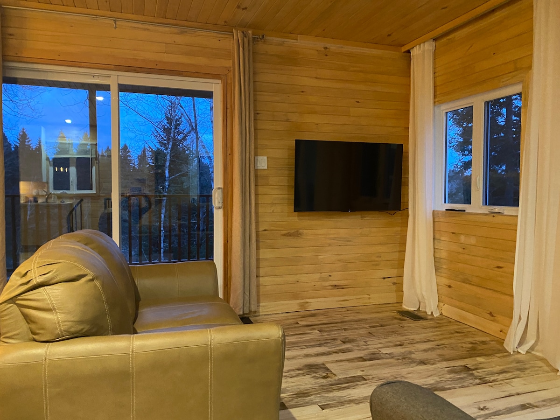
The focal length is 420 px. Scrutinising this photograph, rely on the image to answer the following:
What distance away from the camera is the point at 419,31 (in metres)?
4.01

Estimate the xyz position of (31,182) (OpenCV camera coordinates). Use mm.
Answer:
(-2122, -237, 3566)

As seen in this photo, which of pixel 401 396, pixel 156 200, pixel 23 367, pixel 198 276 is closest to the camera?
pixel 401 396

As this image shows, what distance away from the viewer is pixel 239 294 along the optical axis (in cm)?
387

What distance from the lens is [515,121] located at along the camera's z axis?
11.1 feet

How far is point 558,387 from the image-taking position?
2555mm

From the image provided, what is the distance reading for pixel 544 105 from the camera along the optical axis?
2953mm

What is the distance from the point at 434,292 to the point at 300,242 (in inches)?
55.2

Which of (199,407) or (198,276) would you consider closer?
(199,407)

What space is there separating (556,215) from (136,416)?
2.88 metres

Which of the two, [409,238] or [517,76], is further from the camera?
[409,238]

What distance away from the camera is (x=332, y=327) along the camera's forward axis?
12.1 ft

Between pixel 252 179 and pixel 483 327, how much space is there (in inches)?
95.5

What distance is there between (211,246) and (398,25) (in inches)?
107

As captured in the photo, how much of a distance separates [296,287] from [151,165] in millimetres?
1837

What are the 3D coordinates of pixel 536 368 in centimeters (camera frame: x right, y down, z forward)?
(174, 108, 283)

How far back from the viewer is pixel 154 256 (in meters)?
3.91

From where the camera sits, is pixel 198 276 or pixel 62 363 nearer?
pixel 62 363

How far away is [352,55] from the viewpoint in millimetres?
4316

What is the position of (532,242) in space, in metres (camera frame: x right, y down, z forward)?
(1.85, 0.24, 3.06)

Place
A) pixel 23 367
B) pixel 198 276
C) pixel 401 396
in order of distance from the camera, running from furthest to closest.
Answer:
pixel 198 276 → pixel 23 367 → pixel 401 396

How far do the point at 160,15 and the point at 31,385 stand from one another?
10.6 ft

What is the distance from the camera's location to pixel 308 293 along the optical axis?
4258 millimetres
